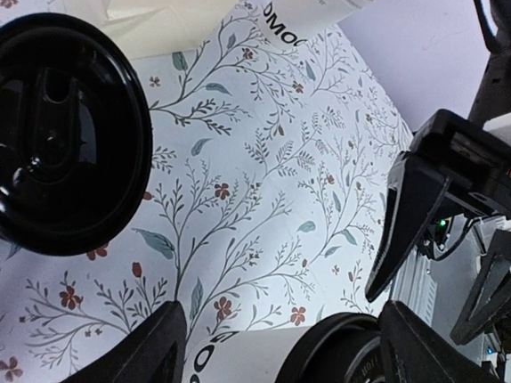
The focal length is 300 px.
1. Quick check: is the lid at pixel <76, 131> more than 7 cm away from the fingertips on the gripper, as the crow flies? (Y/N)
Y
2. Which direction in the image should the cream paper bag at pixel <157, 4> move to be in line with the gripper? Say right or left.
right
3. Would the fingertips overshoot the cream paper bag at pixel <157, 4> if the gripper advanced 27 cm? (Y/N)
Y
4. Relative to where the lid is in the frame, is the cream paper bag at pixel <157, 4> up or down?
up
